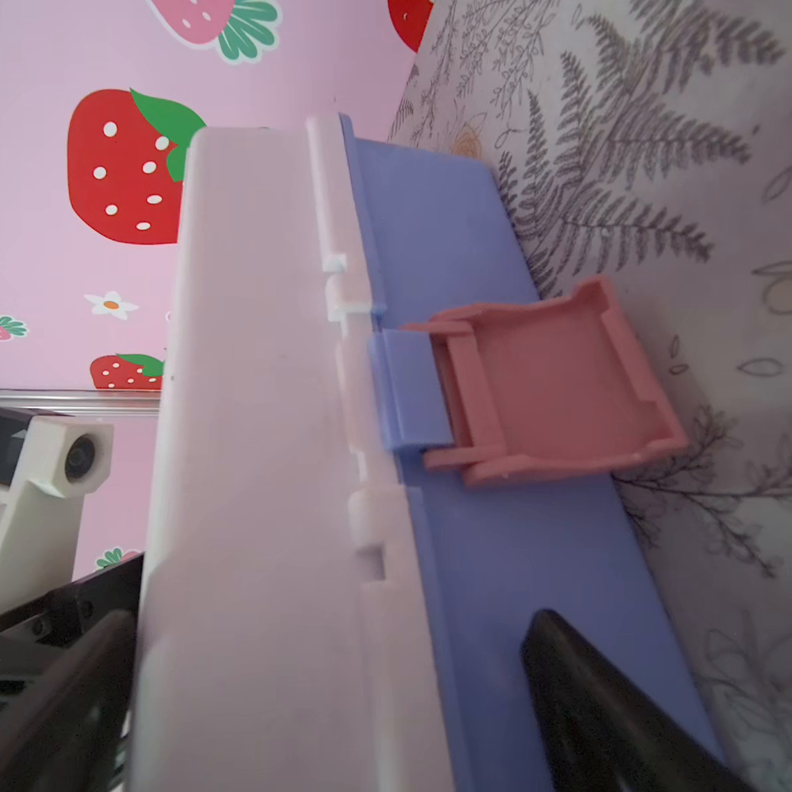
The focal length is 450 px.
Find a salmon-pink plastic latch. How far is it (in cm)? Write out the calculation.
Position in the image: (565, 375)
Edge pixels: (524, 305), (561, 478)
Size in the image = √((561 - 524)² + (478 - 305)²) = 177 px
Actual size ≈ 4.3 cm
Distance from the camera = focal length · actual size / size in the image = 450 · 4.3 / 177 = 10.9 cm
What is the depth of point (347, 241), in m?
0.125
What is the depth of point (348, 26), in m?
0.305
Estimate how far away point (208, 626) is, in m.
0.082
